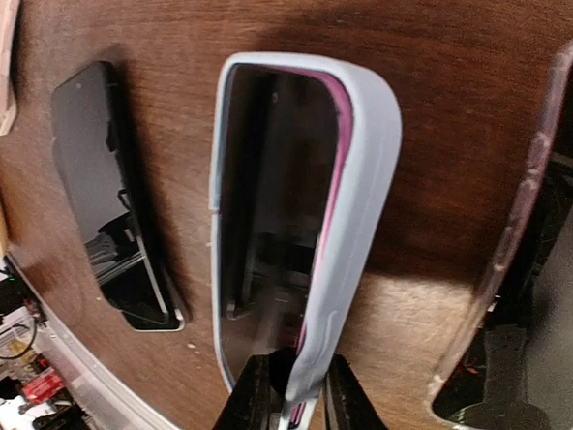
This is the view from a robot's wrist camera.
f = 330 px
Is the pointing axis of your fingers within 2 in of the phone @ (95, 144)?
No.
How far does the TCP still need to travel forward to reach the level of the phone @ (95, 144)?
8.2 cm.
